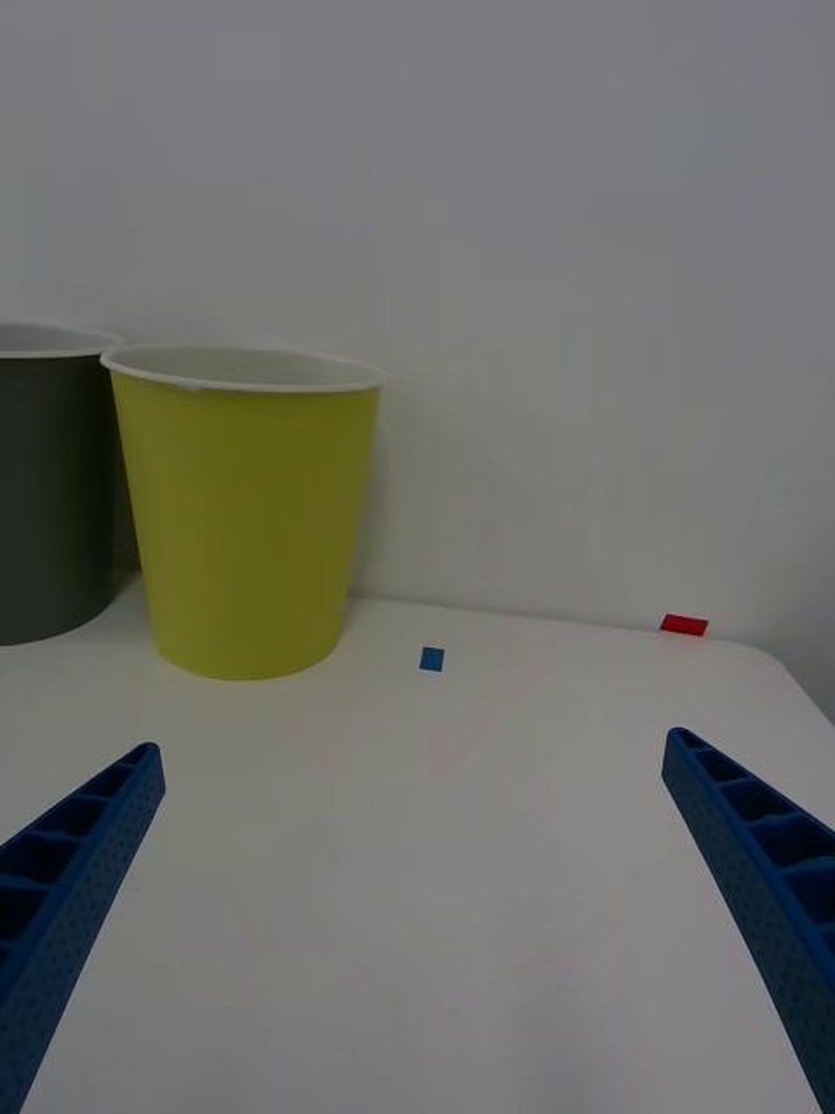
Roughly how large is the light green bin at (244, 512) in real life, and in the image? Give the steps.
Physical size ≈ 27.9 cm
Opposite edges: (233, 680), (243, 349)
Apparent size = √((243 − 233)² + (680 − 349)²) = 331 px
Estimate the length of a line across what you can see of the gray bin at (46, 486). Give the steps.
Physical size ≈ 27.5 cm
Opposite edges: (58, 328), (58, 634)
Apparent size = 634 − 328 = 306 px
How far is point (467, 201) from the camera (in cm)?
52.5
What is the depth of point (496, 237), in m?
0.53
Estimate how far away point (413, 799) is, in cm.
41.6
